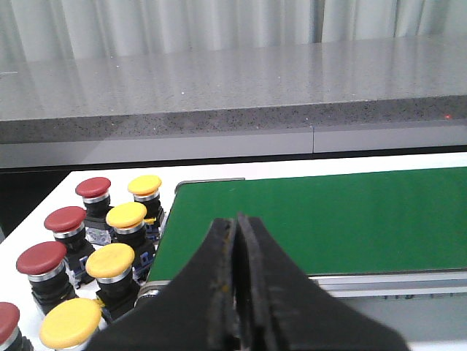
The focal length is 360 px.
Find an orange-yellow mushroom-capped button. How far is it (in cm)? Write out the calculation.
Location: (127, 215)
Opposite edges: (107, 221), (146, 210)
Size in the image = sqrt((146 - 107)^2 + (221 - 210)^2) = 41 px
Physical size: about 3.7 cm
Depth = focal length * physical size / size in the image = 360 * 3.7 / 41 = 32.5 cm
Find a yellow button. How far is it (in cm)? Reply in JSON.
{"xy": [109, 261], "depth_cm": 29.1}
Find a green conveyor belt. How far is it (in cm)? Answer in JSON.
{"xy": [398, 221], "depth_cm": 31.4}
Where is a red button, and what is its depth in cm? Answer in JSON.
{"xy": [44, 256], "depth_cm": 29.9}
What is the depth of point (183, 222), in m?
0.336
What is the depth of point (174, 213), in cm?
35.1
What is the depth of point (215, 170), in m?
0.583
